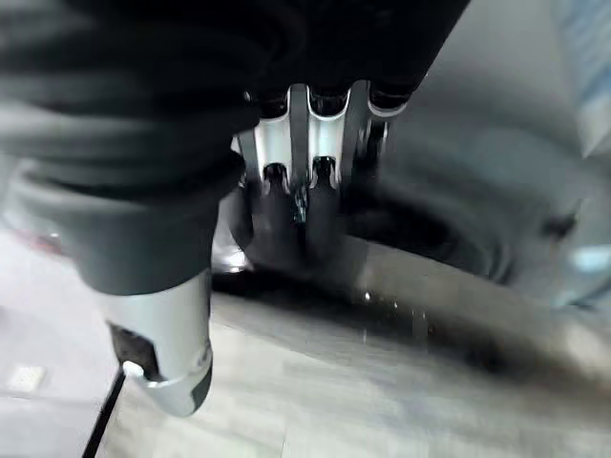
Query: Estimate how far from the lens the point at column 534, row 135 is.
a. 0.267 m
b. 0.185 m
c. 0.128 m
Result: b
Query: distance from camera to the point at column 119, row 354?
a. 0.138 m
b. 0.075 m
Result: b
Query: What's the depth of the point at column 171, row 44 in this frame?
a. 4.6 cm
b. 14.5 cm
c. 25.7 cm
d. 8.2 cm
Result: a
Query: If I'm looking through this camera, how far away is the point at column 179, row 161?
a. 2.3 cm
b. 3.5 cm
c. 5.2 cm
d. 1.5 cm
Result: c
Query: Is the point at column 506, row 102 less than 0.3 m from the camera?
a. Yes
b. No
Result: a
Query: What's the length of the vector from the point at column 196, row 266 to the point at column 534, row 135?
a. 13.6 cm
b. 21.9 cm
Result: b
